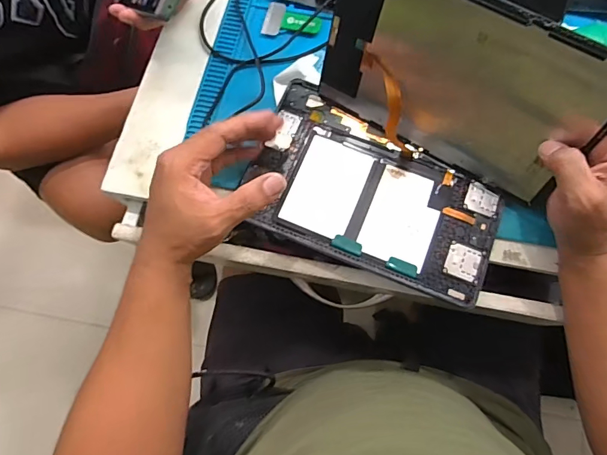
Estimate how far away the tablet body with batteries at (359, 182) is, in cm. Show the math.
Edge pixels: (256, 157), (487, 268)
Actual span: about 25.9 cm
Span in the image = sqrt((487 - 256)^2 + (268 - 157)^2) = 256 px
Focal length: about 420 px
Depth = focal length * actual span / span in the image = 420 * 25.9 / 256 = 42.5 cm
